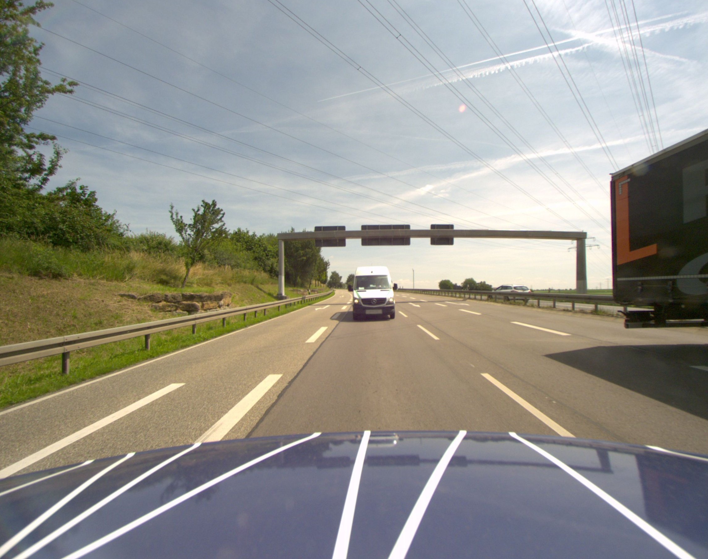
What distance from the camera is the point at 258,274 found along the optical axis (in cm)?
2781

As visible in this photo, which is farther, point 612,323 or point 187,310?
point 187,310

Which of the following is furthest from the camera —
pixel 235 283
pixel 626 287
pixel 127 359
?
pixel 235 283

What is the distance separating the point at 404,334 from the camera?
953 centimetres

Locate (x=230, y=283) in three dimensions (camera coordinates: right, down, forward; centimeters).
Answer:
(-911, 34, 2156)

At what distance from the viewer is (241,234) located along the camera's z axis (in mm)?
32332

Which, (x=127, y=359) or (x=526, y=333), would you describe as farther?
(x=526, y=333)

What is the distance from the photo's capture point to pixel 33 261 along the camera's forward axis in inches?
380

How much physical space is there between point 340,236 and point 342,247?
1557 mm

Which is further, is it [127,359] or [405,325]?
[405,325]

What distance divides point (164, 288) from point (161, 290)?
1.92 m

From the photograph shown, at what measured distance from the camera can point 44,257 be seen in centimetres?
1058

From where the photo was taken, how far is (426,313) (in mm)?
15788

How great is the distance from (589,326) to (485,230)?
1771 centimetres

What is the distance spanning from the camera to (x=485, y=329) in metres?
9.86

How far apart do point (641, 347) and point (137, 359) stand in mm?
12149

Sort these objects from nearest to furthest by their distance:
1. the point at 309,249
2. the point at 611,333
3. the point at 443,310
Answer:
1. the point at 611,333
2. the point at 443,310
3. the point at 309,249

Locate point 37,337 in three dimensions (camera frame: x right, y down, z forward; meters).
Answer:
(-7.95, 1.47, 7.48)

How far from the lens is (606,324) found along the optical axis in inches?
384

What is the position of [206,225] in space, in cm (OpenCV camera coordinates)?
(-822, -303, 1645)

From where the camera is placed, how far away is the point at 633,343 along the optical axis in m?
6.82

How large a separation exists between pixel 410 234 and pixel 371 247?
4.29 meters

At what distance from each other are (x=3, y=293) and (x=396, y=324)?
39.8 feet
